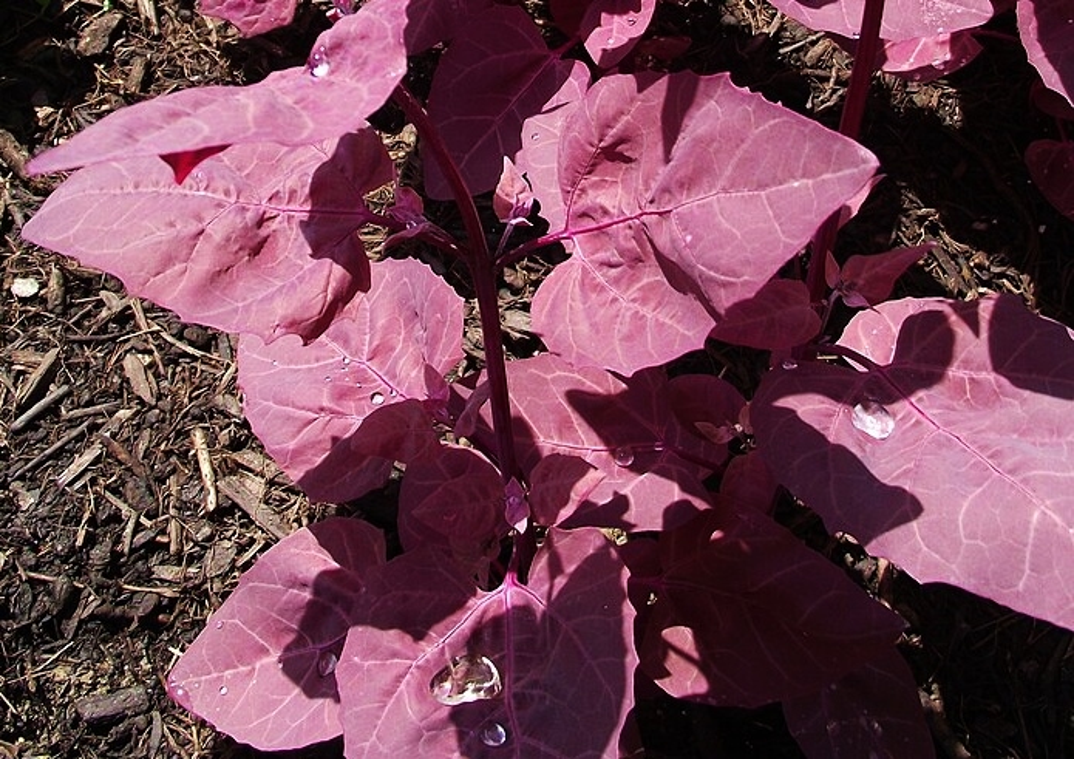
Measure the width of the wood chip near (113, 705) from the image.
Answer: 0.3 inches
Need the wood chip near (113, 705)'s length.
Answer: 0.8 inches
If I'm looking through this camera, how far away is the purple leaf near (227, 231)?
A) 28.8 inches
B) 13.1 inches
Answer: B
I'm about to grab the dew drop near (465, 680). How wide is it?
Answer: 0.6 inches
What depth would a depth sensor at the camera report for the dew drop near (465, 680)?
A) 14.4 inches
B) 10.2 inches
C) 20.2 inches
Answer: A
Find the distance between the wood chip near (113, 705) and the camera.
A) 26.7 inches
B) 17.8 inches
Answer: B
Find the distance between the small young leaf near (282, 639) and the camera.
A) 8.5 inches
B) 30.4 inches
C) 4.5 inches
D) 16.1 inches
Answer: D
